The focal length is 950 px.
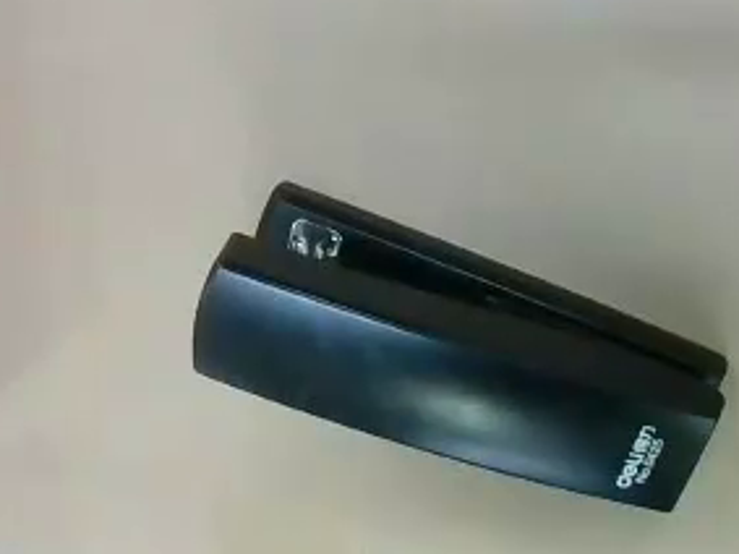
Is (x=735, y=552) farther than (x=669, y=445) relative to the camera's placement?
Yes

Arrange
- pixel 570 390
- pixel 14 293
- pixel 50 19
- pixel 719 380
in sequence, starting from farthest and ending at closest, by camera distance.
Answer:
pixel 14 293, pixel 50 19, pixel 719 380, pixel 570 390

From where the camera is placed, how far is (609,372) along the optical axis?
190 mm

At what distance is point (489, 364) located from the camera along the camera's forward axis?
18.7 centimetres

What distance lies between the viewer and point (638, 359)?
0.636ft

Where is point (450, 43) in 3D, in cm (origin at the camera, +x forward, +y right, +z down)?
(21.2, 1.7, -5.4)

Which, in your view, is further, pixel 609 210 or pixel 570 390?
pixel 609 210

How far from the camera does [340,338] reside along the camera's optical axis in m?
0.19

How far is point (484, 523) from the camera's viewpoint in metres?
0.25

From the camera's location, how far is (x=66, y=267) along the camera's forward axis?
0.27 m

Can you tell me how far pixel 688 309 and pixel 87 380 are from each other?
174mm

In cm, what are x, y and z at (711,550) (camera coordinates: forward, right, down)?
(22.7, 8.9, 7.1)

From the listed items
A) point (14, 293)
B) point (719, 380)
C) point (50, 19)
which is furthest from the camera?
point (14, 293)

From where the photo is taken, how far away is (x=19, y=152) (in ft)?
0.85

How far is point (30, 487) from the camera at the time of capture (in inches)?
11.74

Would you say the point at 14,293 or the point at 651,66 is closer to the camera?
the point at 651,66

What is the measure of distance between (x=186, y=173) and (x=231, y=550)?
0.11 m

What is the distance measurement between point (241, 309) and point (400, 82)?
68mm

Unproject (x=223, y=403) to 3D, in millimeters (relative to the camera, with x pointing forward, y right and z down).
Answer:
(262, -42, 35)

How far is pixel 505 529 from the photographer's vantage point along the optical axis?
0.24m

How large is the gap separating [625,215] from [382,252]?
0.06 m

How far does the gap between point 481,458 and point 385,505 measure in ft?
0.22

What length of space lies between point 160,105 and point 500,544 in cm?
14.9
